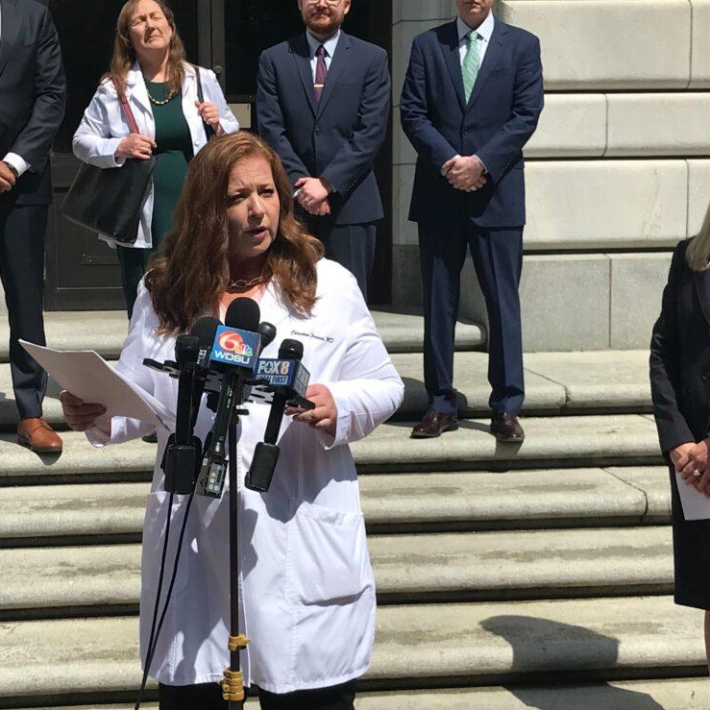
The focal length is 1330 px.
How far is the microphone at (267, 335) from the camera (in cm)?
292.2
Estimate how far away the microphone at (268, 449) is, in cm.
289.8
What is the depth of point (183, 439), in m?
2.889
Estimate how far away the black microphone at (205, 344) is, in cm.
291.4
